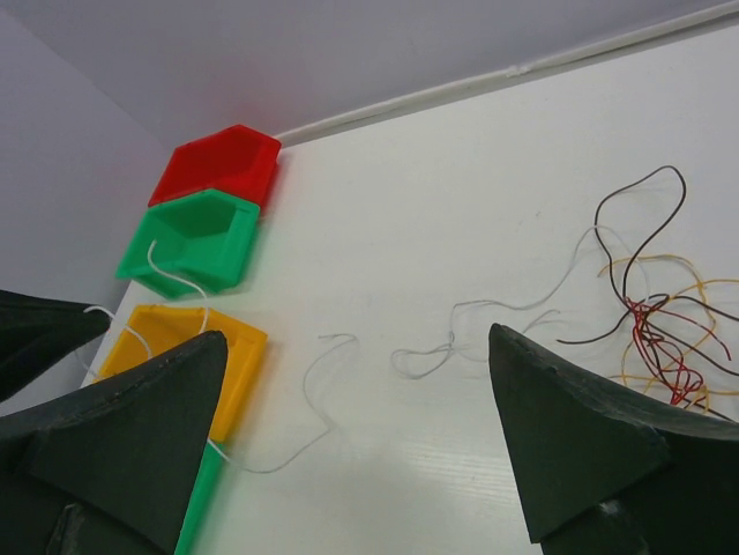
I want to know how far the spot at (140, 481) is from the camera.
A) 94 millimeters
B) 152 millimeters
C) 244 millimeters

A

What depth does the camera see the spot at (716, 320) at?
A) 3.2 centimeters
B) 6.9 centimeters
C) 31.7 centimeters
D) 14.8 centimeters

C

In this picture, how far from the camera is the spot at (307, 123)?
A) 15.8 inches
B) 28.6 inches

B

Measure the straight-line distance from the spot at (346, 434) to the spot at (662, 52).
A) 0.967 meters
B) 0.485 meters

B

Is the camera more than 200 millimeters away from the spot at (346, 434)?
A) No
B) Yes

B

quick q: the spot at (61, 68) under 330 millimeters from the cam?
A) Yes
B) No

B

